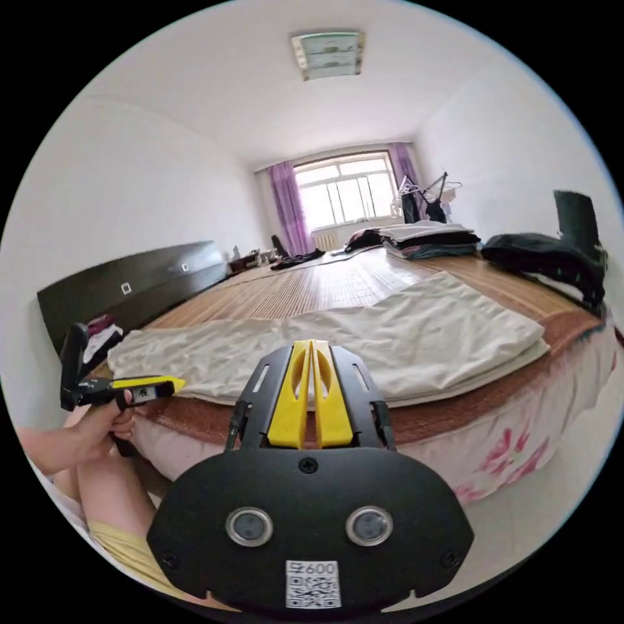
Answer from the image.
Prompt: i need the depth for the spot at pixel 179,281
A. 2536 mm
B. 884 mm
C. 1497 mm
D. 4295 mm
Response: A

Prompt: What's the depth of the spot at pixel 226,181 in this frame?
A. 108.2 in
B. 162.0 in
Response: B

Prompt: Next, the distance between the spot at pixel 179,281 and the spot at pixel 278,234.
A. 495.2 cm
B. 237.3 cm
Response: A

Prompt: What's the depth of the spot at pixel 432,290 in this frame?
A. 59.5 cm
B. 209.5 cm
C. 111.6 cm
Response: A

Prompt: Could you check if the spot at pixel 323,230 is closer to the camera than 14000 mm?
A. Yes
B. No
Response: A

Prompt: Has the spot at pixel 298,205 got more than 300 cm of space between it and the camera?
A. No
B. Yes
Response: B

